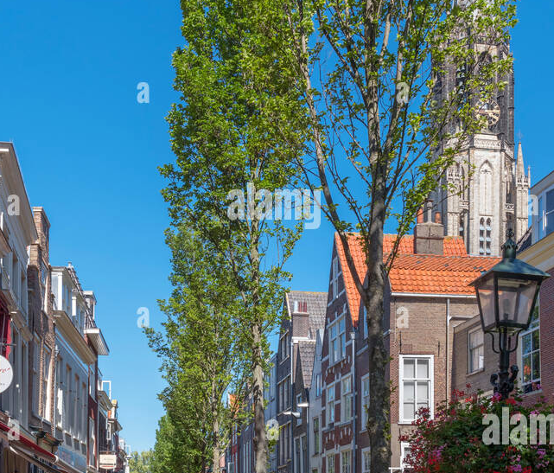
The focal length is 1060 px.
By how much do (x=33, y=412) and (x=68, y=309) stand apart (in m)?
13.5

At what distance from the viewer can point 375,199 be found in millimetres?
13860

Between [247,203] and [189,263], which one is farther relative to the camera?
[189,263]

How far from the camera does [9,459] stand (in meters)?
31.1

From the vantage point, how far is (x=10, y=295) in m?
30.0

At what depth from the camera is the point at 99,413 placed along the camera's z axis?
77220mm

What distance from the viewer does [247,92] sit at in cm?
1649

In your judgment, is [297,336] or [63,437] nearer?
[63,437]

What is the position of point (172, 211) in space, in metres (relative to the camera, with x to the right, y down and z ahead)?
(-2.70, -0.65, 27.36)

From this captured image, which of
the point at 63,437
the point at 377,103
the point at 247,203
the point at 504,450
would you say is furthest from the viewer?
the point at 63,437

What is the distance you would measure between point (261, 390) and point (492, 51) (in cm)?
1315

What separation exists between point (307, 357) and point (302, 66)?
1900 inches

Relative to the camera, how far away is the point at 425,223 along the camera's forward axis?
44.7 metres

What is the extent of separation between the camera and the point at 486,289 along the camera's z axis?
1125 centimetres

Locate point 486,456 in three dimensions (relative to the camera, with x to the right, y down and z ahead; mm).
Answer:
(2070, 2173, 10470)

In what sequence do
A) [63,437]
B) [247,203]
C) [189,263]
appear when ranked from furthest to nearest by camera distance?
[63,437]
[189,263]
[247,203]

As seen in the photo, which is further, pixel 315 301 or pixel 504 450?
pixel 315 301

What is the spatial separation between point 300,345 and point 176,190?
121 feet

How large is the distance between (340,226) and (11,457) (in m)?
20.2

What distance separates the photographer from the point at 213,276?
29.7 metres

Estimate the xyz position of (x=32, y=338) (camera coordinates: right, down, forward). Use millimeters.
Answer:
(-8203, 3422, 35477)

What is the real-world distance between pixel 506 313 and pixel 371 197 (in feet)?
11.9

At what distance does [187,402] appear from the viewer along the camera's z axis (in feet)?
173
